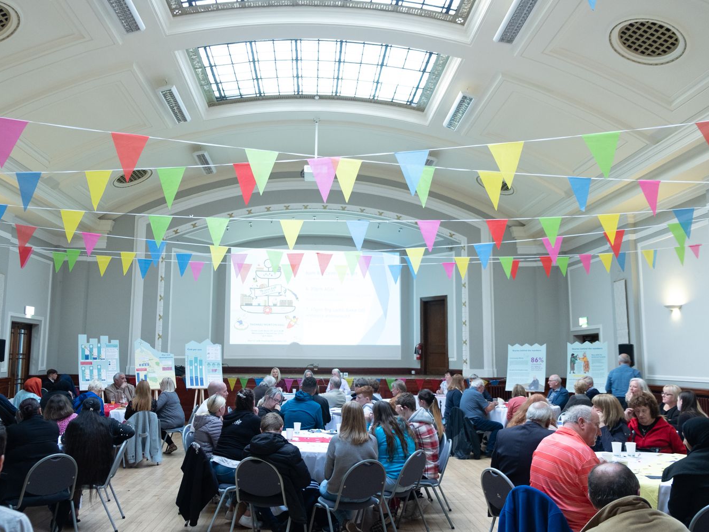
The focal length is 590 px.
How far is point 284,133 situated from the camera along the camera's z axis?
416 inches

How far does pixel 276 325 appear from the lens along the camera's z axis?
14.3 m

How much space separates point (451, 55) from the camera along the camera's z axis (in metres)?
7.68

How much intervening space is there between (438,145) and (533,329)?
5.03m

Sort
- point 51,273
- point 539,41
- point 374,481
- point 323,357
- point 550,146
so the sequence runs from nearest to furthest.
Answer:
point 374,481 → point 539,41 → point 550,146 → point 51,273 → point 323,357

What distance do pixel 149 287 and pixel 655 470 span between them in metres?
10.7

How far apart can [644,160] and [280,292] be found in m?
8.60

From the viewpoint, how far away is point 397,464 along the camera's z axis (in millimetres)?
4602

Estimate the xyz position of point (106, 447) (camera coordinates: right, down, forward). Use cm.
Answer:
(-197, 144, 464)

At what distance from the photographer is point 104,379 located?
33.9 feet

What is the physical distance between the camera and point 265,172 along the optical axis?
545cm

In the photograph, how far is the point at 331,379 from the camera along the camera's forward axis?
8.51 meters

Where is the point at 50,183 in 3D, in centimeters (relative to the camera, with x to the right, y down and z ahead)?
(-518, -140, 993)

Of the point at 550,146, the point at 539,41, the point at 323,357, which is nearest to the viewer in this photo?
the point at 539,41

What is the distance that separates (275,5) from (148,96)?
2.52 meters

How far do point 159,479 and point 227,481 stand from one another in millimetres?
2552

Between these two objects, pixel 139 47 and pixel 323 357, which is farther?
pixel 323 357

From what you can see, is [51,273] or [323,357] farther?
[323,357]

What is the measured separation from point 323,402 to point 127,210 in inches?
314

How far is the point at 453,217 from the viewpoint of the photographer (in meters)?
13.0

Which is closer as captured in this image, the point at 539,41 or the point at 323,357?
the point at 539,41

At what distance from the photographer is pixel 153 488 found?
637 centimetres

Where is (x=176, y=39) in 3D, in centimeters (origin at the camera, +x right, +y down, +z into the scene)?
(-223, -284, 733)
